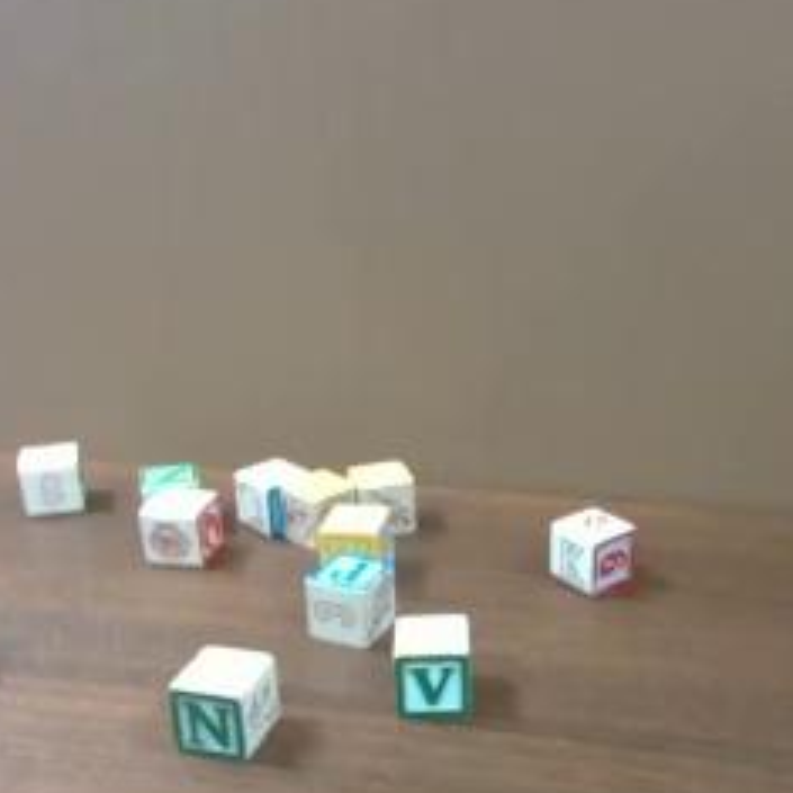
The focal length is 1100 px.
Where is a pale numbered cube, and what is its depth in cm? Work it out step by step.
Location: (592, 534)
Opposite edges: (593, 511), (593, 595)
Size in pixels = 595 - 511 = 84 px
Physical size ≈ 4.1 cm
Depth = focal length * physical size / size in pixels = 1100 * 4.1 / 84 = 53.7 cm
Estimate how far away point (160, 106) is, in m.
0.588
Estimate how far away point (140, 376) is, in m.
0.660
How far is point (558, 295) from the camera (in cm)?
59.8
